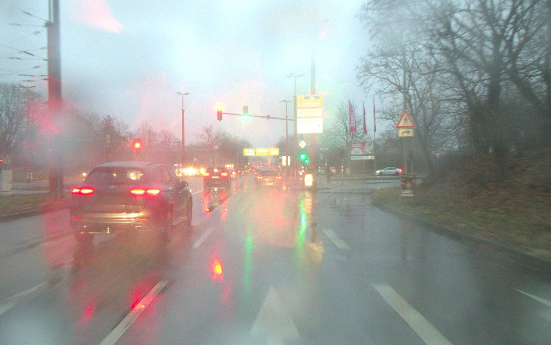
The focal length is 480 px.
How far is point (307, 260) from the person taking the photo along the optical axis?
37878mm

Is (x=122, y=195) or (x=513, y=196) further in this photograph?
(x=513, y=196)

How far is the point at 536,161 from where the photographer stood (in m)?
19.5

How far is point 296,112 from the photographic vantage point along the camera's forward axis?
38.0 meters

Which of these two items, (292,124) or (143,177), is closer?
(143,177)

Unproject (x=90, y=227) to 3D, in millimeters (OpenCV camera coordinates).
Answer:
(-3253, 911, 8465)

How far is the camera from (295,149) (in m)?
39.9

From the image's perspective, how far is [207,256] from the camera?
28.3 feet

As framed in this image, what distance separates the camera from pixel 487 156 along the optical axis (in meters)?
22.1

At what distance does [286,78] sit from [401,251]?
21.3 metres

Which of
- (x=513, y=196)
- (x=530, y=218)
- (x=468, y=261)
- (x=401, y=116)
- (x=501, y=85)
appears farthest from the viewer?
(x=401, y=116)

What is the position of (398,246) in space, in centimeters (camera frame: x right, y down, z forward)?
(502, 289, 1955)

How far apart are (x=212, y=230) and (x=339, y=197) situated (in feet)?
87.1

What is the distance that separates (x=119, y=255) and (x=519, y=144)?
68.8 feet

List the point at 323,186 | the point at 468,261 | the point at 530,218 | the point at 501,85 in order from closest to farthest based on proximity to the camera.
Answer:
the point at 468,261 → the point at 530,218 → the point at 501,85 → the point at 323,186

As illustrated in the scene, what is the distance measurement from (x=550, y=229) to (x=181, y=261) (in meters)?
8.44

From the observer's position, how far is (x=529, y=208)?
46.9 ft

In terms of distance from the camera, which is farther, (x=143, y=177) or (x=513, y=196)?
(x=513, y=196)

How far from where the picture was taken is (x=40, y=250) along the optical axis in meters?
8.39

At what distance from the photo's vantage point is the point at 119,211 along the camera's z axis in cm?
847

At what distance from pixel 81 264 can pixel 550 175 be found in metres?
15.1

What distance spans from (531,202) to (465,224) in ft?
12.8

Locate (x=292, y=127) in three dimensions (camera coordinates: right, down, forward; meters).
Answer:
(1.36, -3.37, 38.09)
